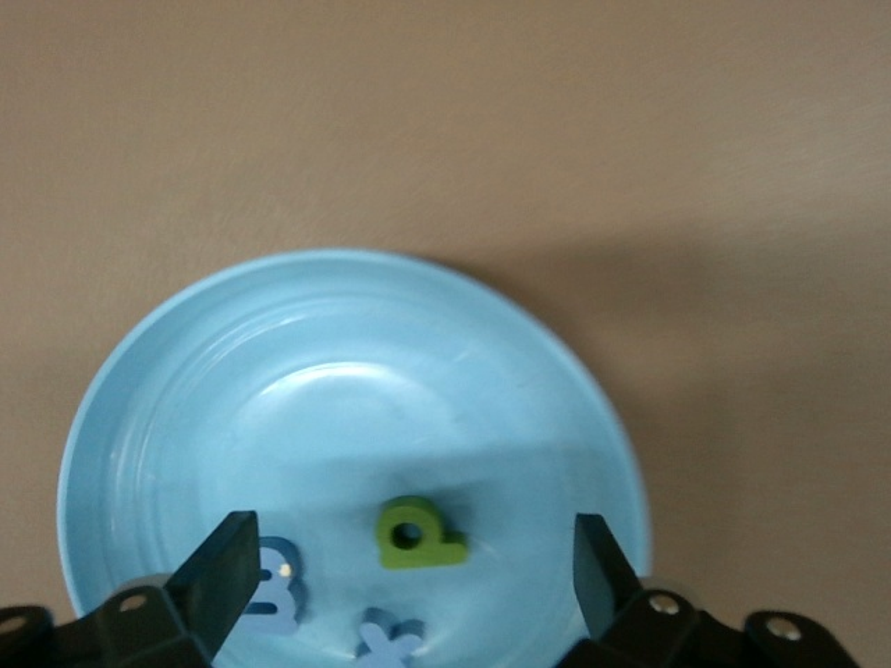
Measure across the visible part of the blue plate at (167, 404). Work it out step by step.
True size ≈ 18.9 cm
Edges: (63, 459), (634, 459)
Size in pixels = 634 − 63 = 571 px
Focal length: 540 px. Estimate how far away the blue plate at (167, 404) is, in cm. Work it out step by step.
Distance = focal length × true size ÷ size in pixels = 540 × 18.9 ÷ 571 = 17.9 cm
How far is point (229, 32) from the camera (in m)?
0.187
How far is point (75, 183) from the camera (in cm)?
19.7
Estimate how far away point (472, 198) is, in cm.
18.8
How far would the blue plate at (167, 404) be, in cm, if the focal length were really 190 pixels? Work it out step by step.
Distance = focal length × true size ÷ size in pixels = 190 × 18.9 ÷ 571 = 6.3 cm
